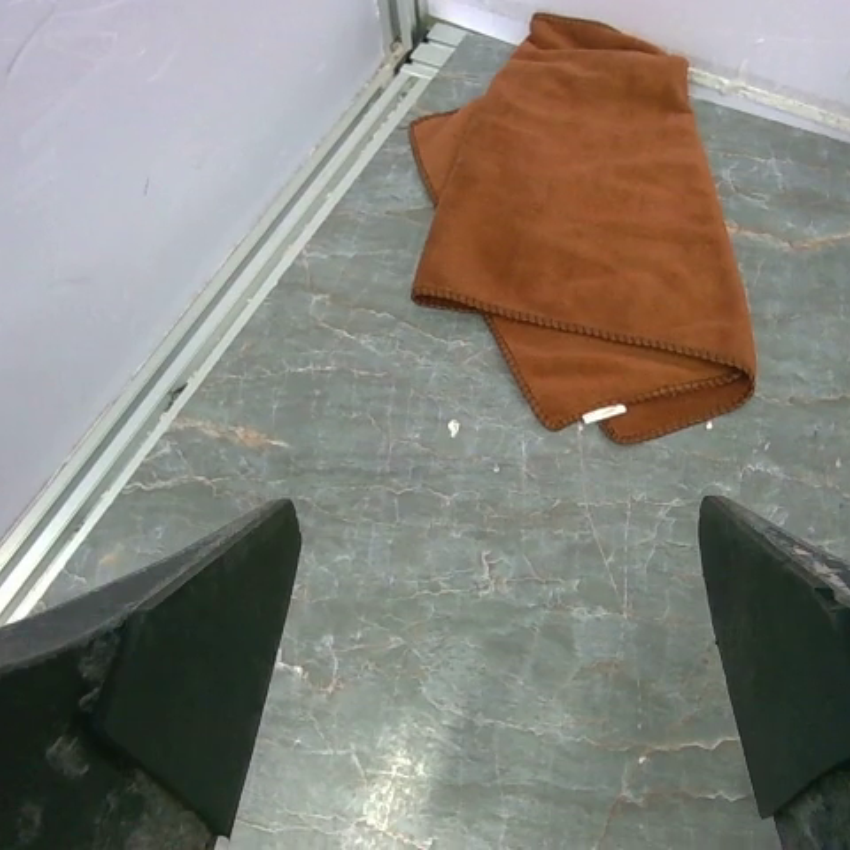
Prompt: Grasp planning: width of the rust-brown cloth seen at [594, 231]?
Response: about 0.204 m

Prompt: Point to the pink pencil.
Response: pink pencil not found

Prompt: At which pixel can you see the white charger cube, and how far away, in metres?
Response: white charger cube not visible

